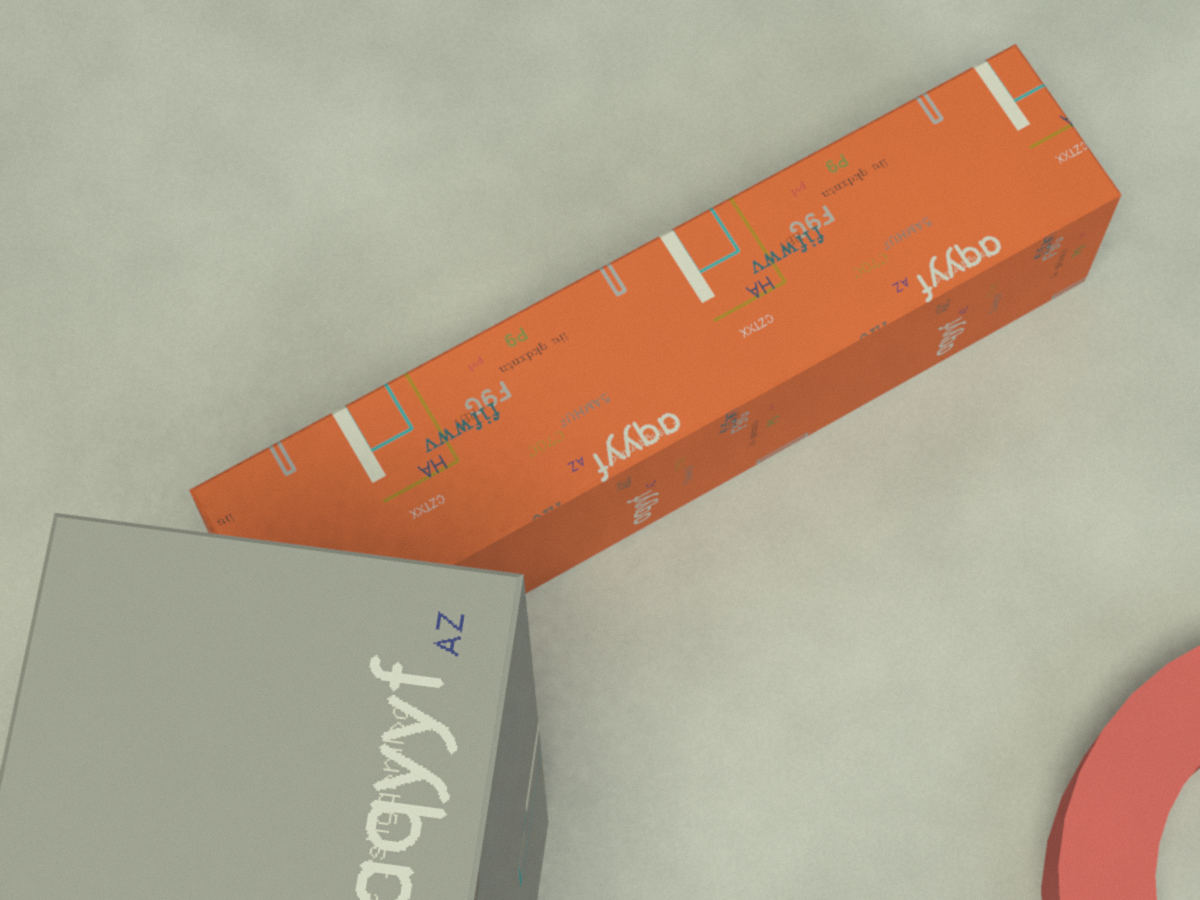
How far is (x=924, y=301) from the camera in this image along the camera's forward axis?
1.881ft

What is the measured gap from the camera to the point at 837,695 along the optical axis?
59.6 centimetres

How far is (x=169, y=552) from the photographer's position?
412 mm

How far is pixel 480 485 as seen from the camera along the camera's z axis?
560 millimetres

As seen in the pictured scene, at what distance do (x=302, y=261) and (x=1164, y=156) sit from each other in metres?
0.197

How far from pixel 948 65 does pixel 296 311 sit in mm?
160

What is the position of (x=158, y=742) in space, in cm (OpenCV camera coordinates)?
(-6.4, 4.2, 40.3)

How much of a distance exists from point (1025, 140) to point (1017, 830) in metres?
0.144

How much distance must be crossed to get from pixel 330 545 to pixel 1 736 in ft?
0.304

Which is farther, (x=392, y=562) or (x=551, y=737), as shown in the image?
(x=551, y=737)

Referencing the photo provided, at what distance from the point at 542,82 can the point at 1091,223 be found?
0.440 ft

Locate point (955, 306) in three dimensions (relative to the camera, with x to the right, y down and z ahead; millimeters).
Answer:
(75, -30, 588)

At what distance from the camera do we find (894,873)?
58.4 centimetres

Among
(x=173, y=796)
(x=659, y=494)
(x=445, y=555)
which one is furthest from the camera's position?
(x=659, y=494)

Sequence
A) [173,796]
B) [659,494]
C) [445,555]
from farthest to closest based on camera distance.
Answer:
[659,494] → [445,555] → [173,796]

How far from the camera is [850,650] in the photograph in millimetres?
600

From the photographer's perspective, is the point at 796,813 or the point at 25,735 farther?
the point at 796,813

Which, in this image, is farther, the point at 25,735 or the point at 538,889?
the point at 538,889

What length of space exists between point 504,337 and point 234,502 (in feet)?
0.210

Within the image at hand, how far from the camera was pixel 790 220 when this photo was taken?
57.9cm

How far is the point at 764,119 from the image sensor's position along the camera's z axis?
64.0cm

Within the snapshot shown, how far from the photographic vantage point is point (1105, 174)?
1.910 feet

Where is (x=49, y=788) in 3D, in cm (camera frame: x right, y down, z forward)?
(-7.9, 4.9, 40.1)
